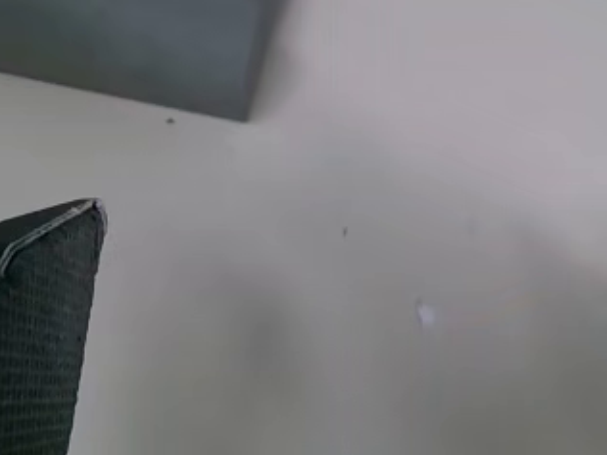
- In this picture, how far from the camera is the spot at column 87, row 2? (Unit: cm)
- About 18.7 cm.
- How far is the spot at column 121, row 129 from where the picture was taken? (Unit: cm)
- About 19.9 cm.
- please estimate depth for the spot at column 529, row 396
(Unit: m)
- 0.152 m or so.
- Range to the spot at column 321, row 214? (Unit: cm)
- Maybe 18.7 cm.
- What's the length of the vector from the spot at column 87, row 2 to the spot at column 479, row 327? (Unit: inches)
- About 4.8 in, straight-line.
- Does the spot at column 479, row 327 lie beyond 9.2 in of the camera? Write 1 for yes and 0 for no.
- 0
